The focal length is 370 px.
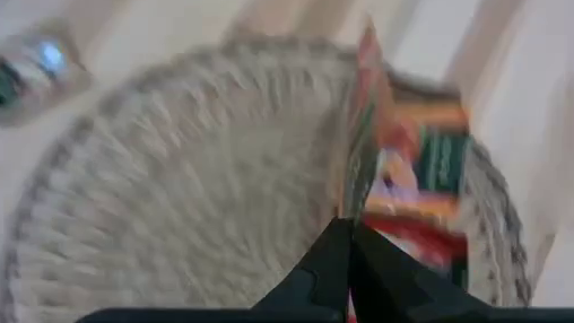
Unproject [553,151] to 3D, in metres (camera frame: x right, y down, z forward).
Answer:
(0.230, -0.008, 0.298)

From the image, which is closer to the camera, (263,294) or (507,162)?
(263,294)

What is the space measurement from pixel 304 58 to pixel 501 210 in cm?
20.6

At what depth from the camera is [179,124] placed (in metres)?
0.299

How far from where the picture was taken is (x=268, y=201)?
284mm

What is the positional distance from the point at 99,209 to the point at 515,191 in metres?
0.330

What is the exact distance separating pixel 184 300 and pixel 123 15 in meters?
0.243

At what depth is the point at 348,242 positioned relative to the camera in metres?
0.087

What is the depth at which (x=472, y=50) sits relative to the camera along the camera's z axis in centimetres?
32.2

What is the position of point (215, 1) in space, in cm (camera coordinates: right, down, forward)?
(-6.3, -14.1, 32.9)

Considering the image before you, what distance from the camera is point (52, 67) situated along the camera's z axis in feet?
1.022

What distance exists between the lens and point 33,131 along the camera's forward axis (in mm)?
298

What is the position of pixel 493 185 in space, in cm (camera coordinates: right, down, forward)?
(17.0, 2.0, 29.0)

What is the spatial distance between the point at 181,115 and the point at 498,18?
30.0 cm

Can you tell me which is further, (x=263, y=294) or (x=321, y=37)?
(x=321, y=37)

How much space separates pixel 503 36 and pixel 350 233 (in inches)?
12.78

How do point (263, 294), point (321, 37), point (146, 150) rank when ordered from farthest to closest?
1. point (321, 37)
2. point (146, 150)
3. point (263, 294)

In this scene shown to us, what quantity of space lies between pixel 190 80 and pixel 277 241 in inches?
5.88

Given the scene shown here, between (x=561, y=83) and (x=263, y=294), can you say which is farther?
(x=561, y=83)

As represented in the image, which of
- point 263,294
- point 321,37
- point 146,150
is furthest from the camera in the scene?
point 321,37

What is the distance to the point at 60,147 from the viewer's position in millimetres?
296

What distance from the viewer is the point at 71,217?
0.918ft

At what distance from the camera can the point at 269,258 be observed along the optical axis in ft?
0.895
